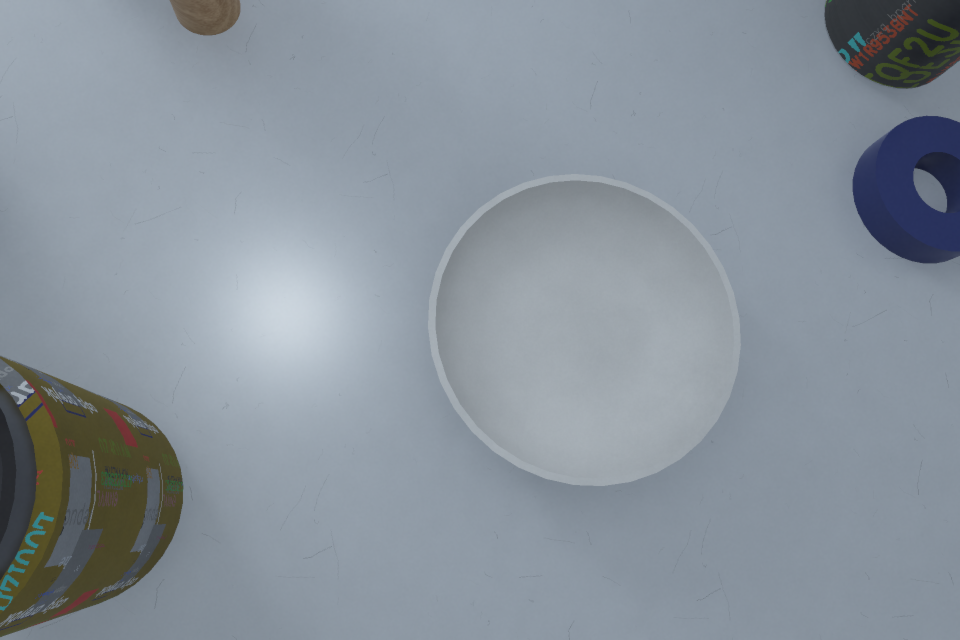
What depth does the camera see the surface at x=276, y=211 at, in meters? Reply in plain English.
Somewhere near 0.351 meters.

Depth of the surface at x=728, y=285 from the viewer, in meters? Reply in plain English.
Approximately 0.337 meters.

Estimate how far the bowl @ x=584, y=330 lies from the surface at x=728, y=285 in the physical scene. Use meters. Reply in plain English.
Roughly 0.065 meters in a straight line.

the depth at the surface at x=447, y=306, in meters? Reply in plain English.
About 0.329 meters from the camera.

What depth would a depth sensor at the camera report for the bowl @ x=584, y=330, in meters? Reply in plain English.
The depth is 0.351 meters.

